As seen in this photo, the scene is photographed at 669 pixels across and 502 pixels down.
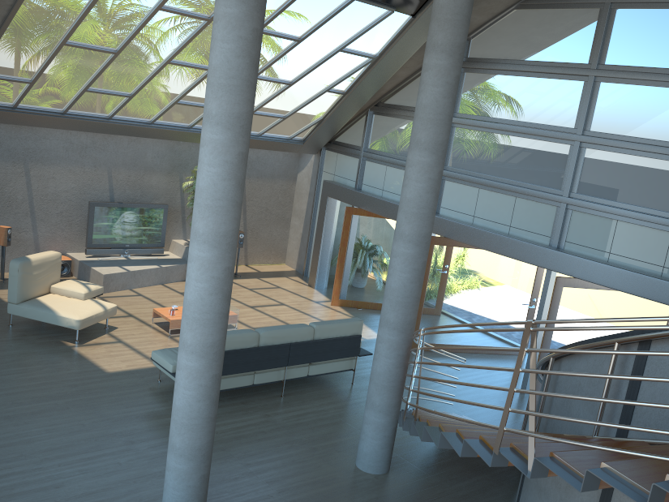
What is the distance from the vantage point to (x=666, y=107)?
30.2 ft

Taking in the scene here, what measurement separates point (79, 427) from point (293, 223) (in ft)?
31.4

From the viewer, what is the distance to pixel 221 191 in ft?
18.4

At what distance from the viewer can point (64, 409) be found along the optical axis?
26.7ft

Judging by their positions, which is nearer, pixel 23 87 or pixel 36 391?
pixel 36 391

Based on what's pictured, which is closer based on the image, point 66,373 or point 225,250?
point 225,250

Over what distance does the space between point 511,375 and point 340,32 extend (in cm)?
599

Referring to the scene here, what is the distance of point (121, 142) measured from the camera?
1387 cm

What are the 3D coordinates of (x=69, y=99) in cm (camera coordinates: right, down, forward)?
(-415, -237, 1145)

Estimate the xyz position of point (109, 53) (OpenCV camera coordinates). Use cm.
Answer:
(-313, -276, 1020)

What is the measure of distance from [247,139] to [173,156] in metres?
9.40

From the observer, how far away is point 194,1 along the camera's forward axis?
30.6ft

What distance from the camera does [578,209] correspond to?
10107 millimetres

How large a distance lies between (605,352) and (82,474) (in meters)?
5.36

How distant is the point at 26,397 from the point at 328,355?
12.2 feet

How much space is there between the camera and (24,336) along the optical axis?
10154 mm

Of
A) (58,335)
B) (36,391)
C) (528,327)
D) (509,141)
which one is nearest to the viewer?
(528,327)

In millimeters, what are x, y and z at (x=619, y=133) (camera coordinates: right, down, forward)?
(3849, -1584, 9665)

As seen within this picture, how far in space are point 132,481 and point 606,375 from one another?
5053 mm

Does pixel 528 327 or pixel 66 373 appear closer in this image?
pixel 528 327

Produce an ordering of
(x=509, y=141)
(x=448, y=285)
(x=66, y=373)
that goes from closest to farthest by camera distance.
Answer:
(x=66, y=373), (x=509, y=141), (x=448, y=285)

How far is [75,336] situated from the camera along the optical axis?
10.4 m

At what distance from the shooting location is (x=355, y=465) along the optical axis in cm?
778
